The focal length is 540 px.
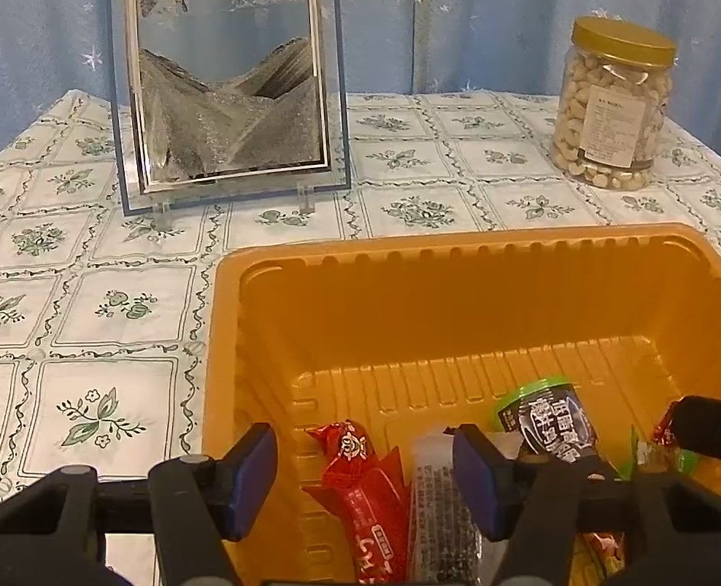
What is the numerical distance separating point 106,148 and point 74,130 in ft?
0.22

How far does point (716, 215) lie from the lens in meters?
0.42

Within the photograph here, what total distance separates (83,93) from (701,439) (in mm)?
685

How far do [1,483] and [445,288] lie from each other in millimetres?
253

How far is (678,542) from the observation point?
0.06 m

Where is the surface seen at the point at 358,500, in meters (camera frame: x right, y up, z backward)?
(-0.001, -0.079, -0.196)

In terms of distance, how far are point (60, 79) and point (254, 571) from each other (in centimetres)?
65.3

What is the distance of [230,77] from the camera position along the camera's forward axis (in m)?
0.37

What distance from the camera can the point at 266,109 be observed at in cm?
38.0

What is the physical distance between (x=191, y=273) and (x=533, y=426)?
232 millimetres

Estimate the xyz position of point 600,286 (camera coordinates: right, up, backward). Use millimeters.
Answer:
(134, 4, -285)

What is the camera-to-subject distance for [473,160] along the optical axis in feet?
1.56

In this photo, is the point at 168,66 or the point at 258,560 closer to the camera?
the point at 258,560

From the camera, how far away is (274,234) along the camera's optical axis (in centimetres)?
38.3

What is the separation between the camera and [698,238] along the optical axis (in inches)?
10.84

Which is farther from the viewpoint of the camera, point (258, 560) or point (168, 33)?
point (168, 33)

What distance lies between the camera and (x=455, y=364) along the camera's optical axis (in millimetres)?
292

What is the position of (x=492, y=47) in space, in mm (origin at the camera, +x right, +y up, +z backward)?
(173, 326, -654)

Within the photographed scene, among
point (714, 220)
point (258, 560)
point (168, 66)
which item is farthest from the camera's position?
point (714, 220)

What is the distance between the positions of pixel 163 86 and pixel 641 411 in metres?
0.38

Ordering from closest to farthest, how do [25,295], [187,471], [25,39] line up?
[187,471] → [25,295] → [25,39]

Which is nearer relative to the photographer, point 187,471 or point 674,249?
point 187,471

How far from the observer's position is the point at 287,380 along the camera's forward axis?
277 millimetres
